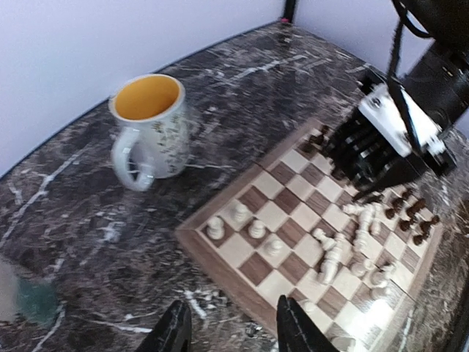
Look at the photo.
Question: Looking at this photo, what's the depth of the board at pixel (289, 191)?
1: 0.189 m
2: 0.315 m
3: 0.068 m
4: 0.114 m
Answer: 2

Question: Which lies nearer to the arm's fingertips, the mug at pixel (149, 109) or the white pawn at pixel (215, 231)?
1: the mug
2: the white pawn
Answer: 2

Question: Where does the board sit, left or right, with respect to the gripper?
1: left
2: right
Answer: 2

